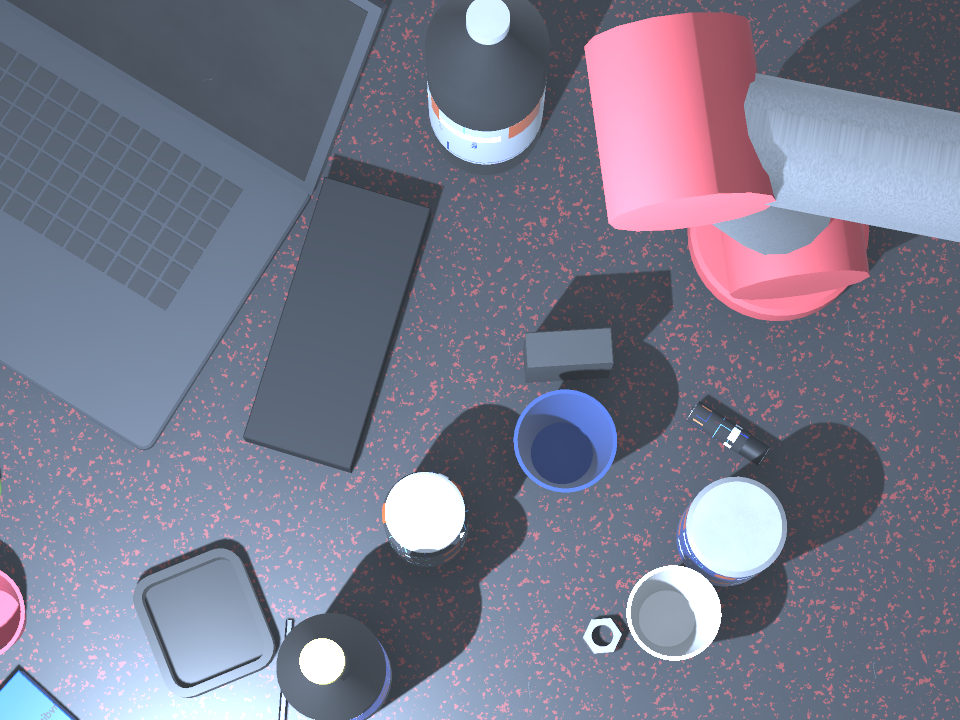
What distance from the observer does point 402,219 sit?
2.224m

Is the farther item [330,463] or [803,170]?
[330,463]

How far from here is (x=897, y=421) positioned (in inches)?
88.00

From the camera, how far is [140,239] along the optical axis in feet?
7.353

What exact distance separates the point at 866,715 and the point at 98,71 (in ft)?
2.542

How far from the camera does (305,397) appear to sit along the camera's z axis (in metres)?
2.205

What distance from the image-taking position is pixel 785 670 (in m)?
2.208

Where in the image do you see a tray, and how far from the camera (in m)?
(204, 623), 2.208 m

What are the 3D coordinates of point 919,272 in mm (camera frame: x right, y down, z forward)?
(342, -68, 2252)

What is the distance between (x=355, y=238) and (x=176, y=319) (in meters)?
0.152

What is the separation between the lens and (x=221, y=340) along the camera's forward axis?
7.357ft

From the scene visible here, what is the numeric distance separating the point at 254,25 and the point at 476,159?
0.200 meters

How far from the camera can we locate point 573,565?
7.279 ft

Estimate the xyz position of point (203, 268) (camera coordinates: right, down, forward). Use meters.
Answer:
(-0.214, -0.071, 2.238)

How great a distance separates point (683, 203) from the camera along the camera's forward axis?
1.766 m

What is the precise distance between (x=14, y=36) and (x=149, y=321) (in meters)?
0.251

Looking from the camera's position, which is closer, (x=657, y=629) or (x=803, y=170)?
(x=803, y=170)
